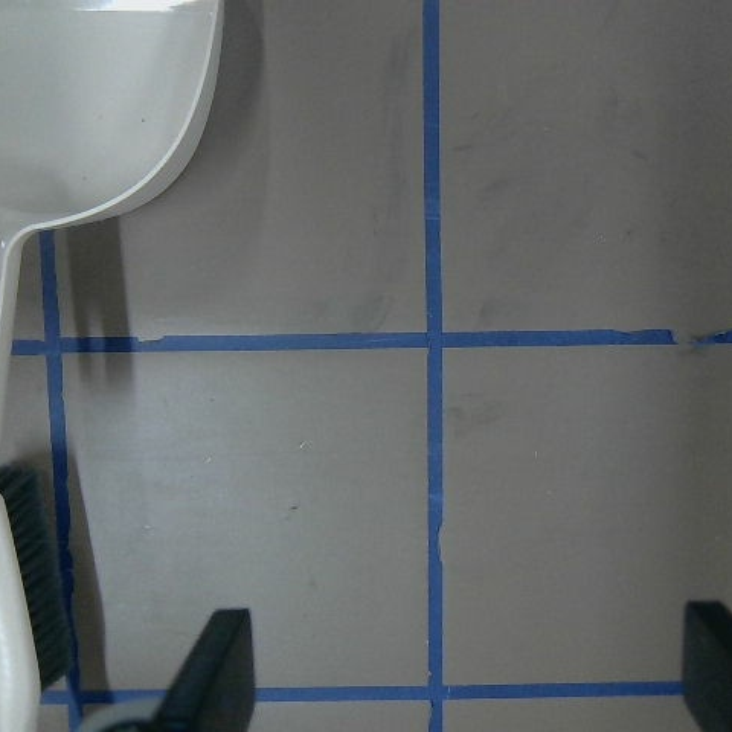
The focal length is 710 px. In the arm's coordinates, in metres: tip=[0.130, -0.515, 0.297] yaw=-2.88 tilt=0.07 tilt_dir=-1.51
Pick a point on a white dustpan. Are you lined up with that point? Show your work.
White dustpan: at (66, 107)
Going straight down, the gripper lands at: (430, 441)
Offset right in the picture: about -0.218 m
Offset up in the picture: about 0.215 m
Picture right, in the arm's axes = (cos(yaw), sin(yaw)) = (cos(-2.88), sin(-2.88)) = (-0.966, -0.259)
Picture up, in the arm's axes = (-sin(yaw), cos(yaw)) = (0.259, -0.966)
Move = offset right * picture right + offset up * picture up = -0.218 * (-0.966, -0.259) + 0.215 * (0.259, -0.966) = (0.266, -0.151) m
Target = tip + move = (0.130, -0.515) + (0.266, -0.151) = (0.396, -0.666) m
Length of the move = sqrt(0.266^2 + (-0.151)^2) = 0.306 m
Lined up (within 0.02 m)? 0.306 >= 0.02, so no
